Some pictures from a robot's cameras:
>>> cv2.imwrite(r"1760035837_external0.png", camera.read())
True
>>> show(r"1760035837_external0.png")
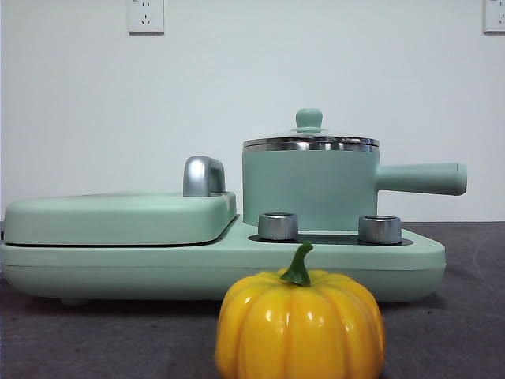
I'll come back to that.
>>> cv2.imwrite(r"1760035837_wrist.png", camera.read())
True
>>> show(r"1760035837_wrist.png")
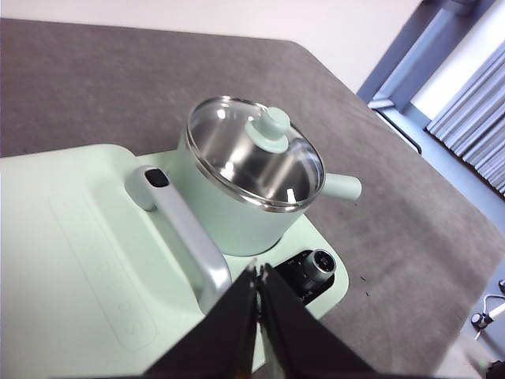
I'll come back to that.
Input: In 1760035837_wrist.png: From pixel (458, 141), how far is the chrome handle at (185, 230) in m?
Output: 3.512 m
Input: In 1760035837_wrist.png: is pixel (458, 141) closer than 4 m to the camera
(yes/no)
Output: yes
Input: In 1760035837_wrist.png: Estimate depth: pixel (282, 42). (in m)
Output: 1.026 m
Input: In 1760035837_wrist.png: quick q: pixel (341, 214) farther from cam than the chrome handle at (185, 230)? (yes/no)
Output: yes
